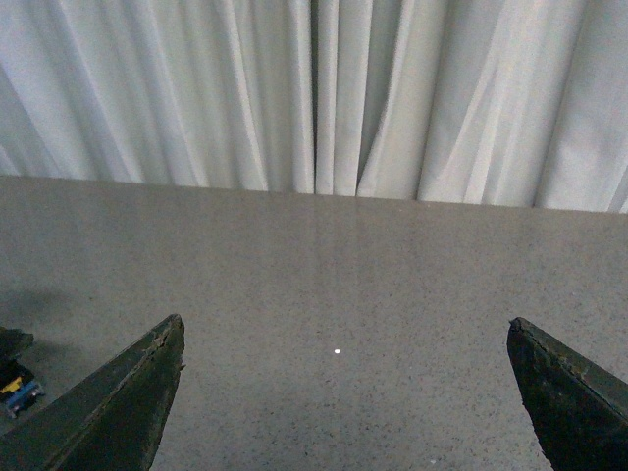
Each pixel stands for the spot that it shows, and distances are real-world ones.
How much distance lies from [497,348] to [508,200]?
1.126 ft

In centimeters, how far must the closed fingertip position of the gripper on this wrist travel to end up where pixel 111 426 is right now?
5.5

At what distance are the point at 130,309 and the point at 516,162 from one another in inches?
23.12

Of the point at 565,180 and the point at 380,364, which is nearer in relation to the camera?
the point at 380,364

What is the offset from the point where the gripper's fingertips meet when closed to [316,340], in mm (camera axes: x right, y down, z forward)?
(-6, 81, 306)

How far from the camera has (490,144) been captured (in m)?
0.575

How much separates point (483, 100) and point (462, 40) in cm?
8.3

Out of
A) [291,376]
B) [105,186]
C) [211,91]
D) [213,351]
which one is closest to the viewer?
[291,376]

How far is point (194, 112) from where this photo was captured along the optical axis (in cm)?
68.2

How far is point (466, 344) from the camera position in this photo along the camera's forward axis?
0.392 metres

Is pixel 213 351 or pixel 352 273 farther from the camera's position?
pixel 352 273

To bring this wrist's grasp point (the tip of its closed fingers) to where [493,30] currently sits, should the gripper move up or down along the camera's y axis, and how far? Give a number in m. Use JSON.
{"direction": "up", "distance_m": 0.277}

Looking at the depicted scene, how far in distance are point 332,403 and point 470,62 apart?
44.7 cm

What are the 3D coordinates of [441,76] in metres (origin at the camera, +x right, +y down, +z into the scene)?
(0.177, -0.229, 0.543)

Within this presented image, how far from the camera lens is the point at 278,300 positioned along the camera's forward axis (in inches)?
18.16

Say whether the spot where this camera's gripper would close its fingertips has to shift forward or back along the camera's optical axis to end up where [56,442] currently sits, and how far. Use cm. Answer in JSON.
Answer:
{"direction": "back", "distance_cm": 4.1}

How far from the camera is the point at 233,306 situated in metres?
0.455

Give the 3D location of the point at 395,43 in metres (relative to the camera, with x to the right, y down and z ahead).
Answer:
(0.108, -0.261, 0.516)

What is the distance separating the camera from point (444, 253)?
1.740ft

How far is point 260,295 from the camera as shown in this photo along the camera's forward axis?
1.539 feet

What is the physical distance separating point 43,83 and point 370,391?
767 mm

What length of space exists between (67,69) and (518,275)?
791mm

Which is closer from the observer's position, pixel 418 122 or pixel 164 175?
pixel 418 122

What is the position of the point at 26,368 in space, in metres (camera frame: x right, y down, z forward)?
(-0.260, 0.116, 0.349)

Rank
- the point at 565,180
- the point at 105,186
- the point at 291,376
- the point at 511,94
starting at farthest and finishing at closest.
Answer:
the point at 105,186
the point at 565,180
the point at 511,94
the point at 291,376

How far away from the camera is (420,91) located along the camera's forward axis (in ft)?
1.877

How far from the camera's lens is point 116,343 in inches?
16.17
